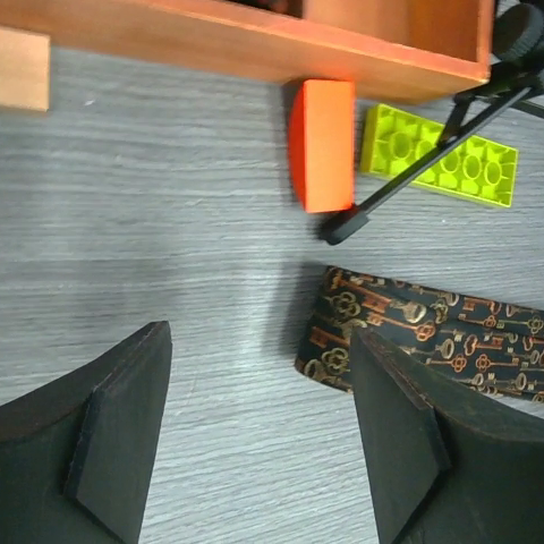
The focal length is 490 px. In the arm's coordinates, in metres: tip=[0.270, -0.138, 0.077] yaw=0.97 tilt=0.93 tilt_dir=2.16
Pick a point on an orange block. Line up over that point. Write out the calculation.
Orange block: pixel (321, 118)
Going straight down, the gripper lands at: (190, 311)
Offset right in the image ≈ 0.051 m
Offset up in the image ≈ 0.081 m
Image right, in the arm's axes = (cos(yaw), sin(yaw)) = (cos(0.97), sin(0.97)) = (0.565, 0.825)
Image up, in the arm's axes = (-sin(yaw), cos(yaw)) = (-0.825, 0.565)
Move = offset right * image right + offset up * image up = 0.051 * (0.565, 0.825) + 0.081 * (-0.825, 0.565) = (-0.038, 0.088) m
Target = tip + move = (0.270, -0.138) + (-0.038, 0.088) = (0.232, -0.050) m
Length of the move = sqrt((-0.038)^2 + 0.088^2) = 0.096 m
Lined up already (within 0.02 m)? 0.096 >= 0.02, so no
